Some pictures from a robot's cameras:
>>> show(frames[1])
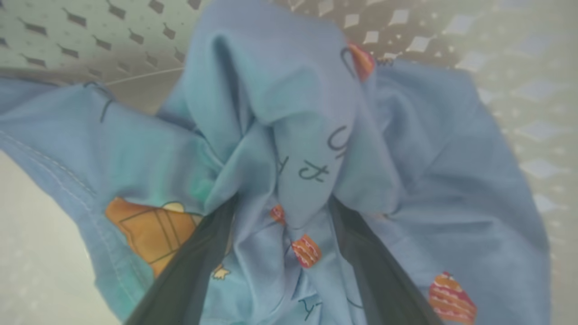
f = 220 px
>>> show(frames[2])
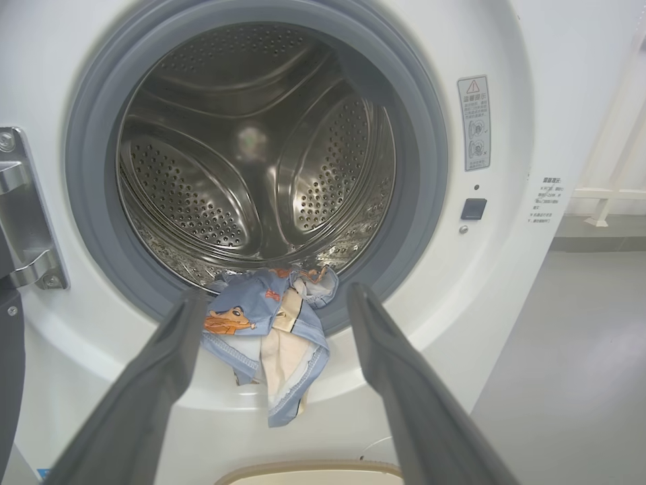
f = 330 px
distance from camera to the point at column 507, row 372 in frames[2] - 0.787 m
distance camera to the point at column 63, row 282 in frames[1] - 0.137 m
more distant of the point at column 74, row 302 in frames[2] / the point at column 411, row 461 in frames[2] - The point at column 74, row 302 in frames[2]
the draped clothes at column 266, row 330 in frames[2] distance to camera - 0.334 m
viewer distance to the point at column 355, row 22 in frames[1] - 0.164 m
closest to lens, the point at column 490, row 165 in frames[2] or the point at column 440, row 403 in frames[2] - The point at column 440, row 403 in frames[2]
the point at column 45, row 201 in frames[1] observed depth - 0.123 m
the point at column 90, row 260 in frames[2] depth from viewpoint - 0.274 m
